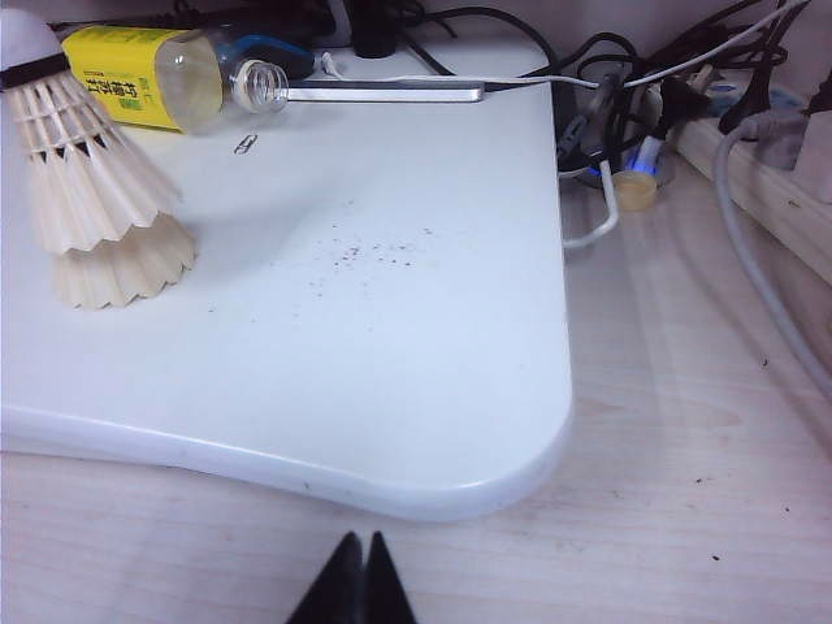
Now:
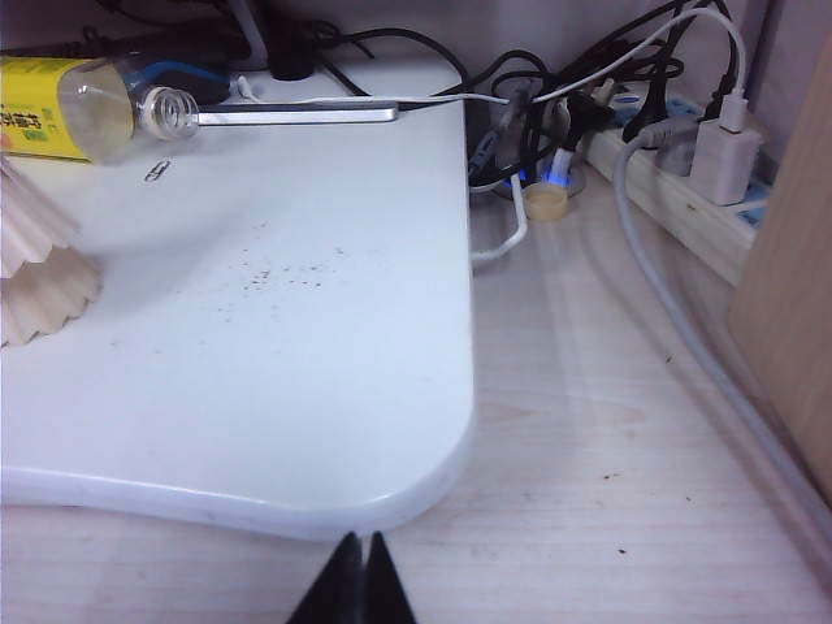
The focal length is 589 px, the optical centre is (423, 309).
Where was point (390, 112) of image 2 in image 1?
[476, 92]
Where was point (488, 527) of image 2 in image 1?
[572, 521]
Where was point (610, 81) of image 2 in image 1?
[708, 67]
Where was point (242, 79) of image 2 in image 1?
[326, 56]
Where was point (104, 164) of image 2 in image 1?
[194, 135]
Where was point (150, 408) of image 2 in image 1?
[247, 376]
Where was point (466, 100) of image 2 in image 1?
[553, 83]
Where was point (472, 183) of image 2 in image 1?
[560, 168]
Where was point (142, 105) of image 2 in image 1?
[235, 78]
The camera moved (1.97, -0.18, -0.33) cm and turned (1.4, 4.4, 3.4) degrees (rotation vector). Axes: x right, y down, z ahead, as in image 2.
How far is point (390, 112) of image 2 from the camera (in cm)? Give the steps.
In image 1: (476, 92)
Lens distortion: small
Corrected for the turn = (476, 92) rotated by (-1.4, -4.4, -3.4) degrees = (418, 107)
Parallax in x = 418 - 390 = 28 px
Pixels from centre = 418 - 423 = -5 px
Depth = (focal length · move right - pixels from centre · move ahead) / parallax = (589 · 1.97 - (-5) · (-0.33)) / 28 = (1160.33 - 1.65) / 28 = 1158.68 / 28 = 41.4 cm
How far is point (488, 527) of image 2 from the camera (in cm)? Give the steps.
In image 1: (572, 521)
Lens distortion: small
Corrected for the turn = (572, 521) rotated by (-1.4, -4.4, -3.4) degrees = (538, 526)
Parallax in x = 538 - 488 = 50 px
Pixels from centre = 538 - 423 = 115 px
Depth = (focal length · move right - pixels from centre · move ahead) / parallax = (589 · 1.97 - 115 · (-0.33)) / 50 = (1160.33 - (-37.95)) / 50 = 1198.28 / 50 = 24.0 cm
